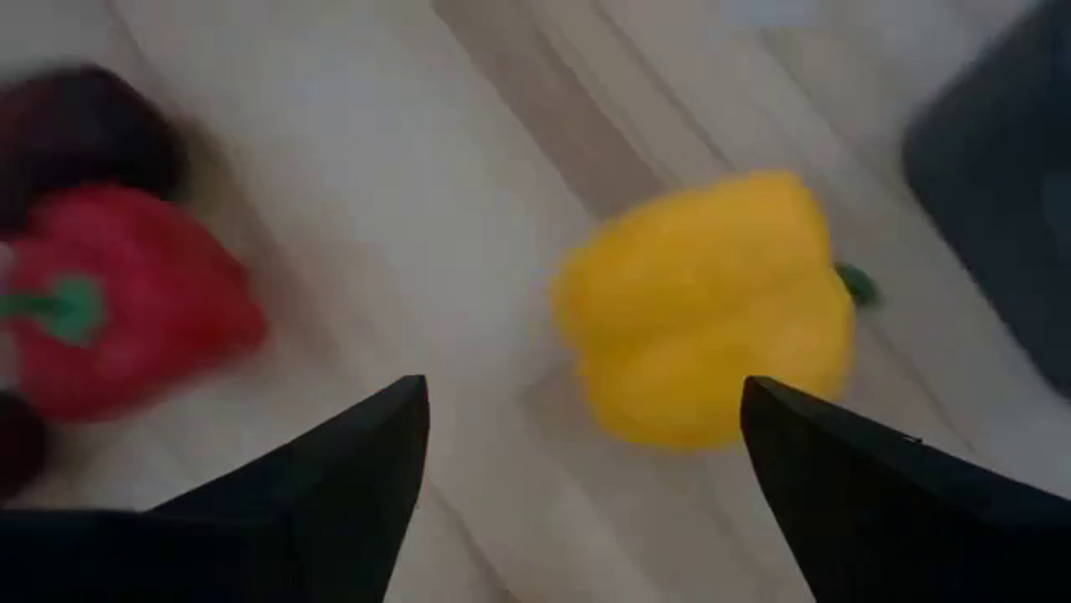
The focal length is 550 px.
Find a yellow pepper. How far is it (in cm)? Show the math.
Location: (703, 310)
Edges: (576, 368), (836, 263)
Size in the image = sqrt((836 - 576)**2 + (368 - 263)**2) = 280 px
Physical size ~ 7.9 cm
Distance = focal length * physical size / size in the image = 550 * 7.9 / 280 = 15.5 cm
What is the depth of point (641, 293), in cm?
14.5
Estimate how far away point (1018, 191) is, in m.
0.141
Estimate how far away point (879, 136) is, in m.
0.194
